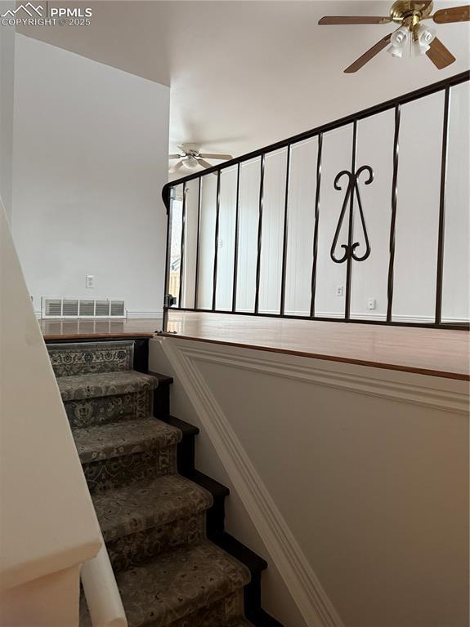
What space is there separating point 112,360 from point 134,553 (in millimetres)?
907

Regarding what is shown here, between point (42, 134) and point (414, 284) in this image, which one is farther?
point (414, 284)

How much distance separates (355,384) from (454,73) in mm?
4285

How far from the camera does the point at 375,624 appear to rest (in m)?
1.24

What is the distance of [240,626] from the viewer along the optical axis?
150 cm

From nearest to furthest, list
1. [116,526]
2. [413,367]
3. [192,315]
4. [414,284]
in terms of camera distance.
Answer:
1. [413,367]
2. [116,526]
3. [414,284]
4. [192,315]

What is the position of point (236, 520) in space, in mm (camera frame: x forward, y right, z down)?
(1664, 6, 814)

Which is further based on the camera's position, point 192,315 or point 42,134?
point 192,315

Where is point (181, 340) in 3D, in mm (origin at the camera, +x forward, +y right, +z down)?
(2020, -257, 127)

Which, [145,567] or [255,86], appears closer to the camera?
[145,567]

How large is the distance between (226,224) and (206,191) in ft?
2.98

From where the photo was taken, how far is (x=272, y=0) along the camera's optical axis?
319 centimetres

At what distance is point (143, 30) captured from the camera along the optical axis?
3.59m

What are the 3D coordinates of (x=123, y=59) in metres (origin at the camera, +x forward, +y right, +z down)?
(4.06, -1.07, -2.44)

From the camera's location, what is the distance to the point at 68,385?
5.79 ft

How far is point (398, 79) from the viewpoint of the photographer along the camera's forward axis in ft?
13.9

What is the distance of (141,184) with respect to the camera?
448 cm

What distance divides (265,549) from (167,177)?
4.02m

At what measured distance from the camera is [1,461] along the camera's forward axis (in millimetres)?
383

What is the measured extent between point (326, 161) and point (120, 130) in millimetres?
2686

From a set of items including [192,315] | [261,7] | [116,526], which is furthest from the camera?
[192,315]

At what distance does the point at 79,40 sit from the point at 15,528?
4441 mm

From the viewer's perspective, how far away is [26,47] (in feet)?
12.3
